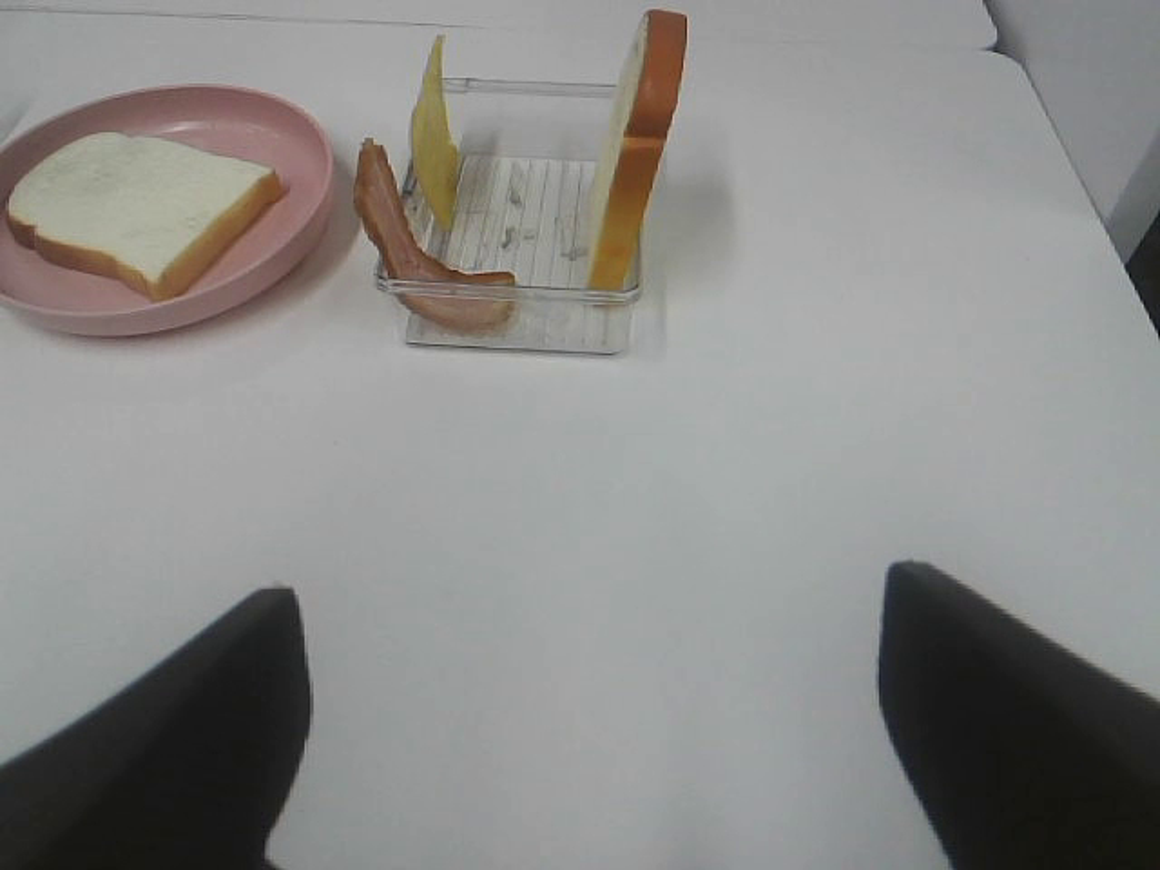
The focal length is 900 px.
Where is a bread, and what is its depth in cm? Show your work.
Location: (138, 209)
Opposite edges: (21, 181), (234, 239)
Apparent size = √((234 - 21)² + (239 - 181)²) = 221 px
Real size ≈ 12.8 cm
Depth = focal length · real size / apparent size = 900 · 12.8 / 221 = 52.1 cm
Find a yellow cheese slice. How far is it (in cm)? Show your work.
Location: (432, 149)
Opposite edges: (424, 71), (443, 226)
Apparent size = √((443 - 424)² + (226 - 71)²) = 156 px
Real size ≈ 8.6 cm
Depth = focal length · real size / apparent size = 900 · 8.6 / 156 = 49.6 cm
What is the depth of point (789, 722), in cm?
35.6
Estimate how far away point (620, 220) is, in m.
0.454
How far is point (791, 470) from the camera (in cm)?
43.3
